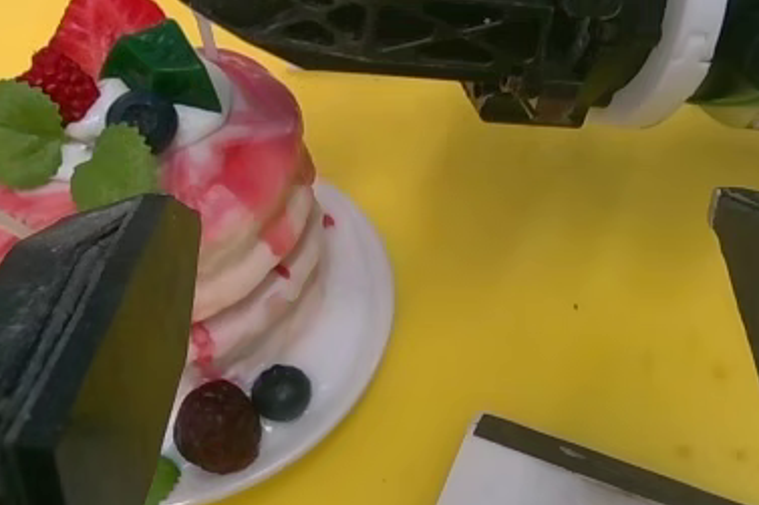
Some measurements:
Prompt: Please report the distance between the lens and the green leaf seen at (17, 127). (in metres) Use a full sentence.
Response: Measured from the camera, the green leaf seen at (17, 127) is 0.170 metres away.

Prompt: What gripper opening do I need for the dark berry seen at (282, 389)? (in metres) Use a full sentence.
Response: The physical width of the dark berry seen at (282, 389) comes out to 0.014 metres.

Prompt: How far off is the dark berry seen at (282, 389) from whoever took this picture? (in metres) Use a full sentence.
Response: The dark berry seen at (282, 389) has a depth from the camera of 0.195 metres.

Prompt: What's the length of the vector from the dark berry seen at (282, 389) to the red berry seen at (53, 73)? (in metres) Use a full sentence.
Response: The Euclidean distance from the dark berry seen at (282, 389) to the red berry seen at (53, 73) measures 0.092 metres.

